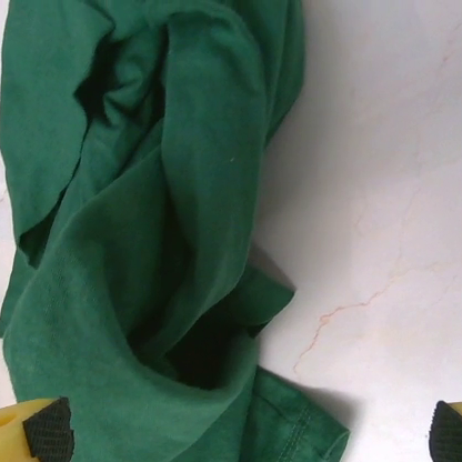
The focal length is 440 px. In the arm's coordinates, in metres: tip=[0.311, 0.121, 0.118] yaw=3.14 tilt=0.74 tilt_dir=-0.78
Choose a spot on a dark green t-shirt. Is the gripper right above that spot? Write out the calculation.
Dark green t-shirt: at (142, 108)
Going straight down, the gripper lands at: (387, 352)
Error right in the image ≈ -0.103 m
Error up in the image ≈ 0.111 m
Image right, in the arm's axes = (cos(yaw), sin(yaw)) = (cos(3.14), sin(3.14)) = (-1.000, 0.002)
Image up, in the arm's axes = (-sin(yaw), cos(yaw)) = (-0.002, -1.000)
Move = error right × image right + error up × image up = -0.103 × (-1.000, 0.002) + 0.111 × (-0.002, -1.000) = (0.103, -0.111) m
Goal = tip + move = (0.311, 0.121) + (0.103, -0.111) = (0.414, 0.010) m
Length of the move = √(0.103² + (-0.111)²) = 0.151 m
Lined up (within 0.02 m)? 0.151 ≥ 0.02, so no
